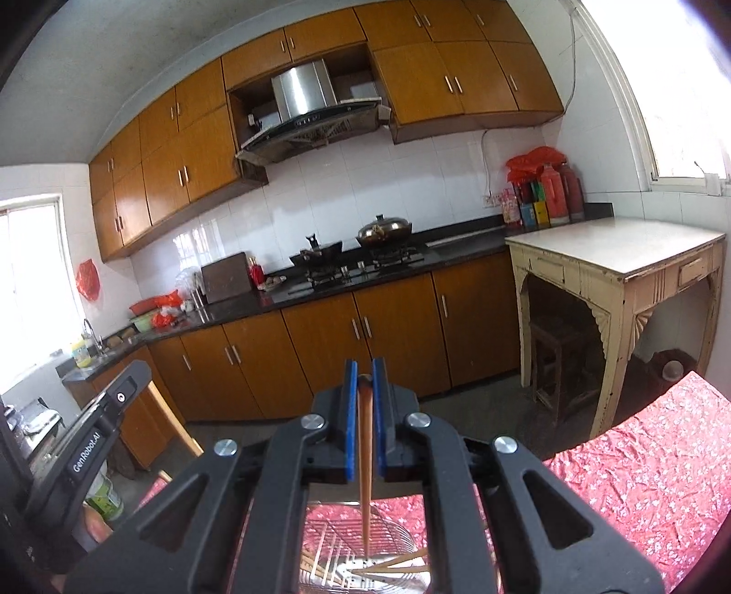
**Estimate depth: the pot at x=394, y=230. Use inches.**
56.0 inches.

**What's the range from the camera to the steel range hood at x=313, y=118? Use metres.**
1.212 metres.

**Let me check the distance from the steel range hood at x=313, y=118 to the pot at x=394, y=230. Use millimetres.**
733 millimetres.

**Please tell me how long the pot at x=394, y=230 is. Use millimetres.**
302 millimetres.

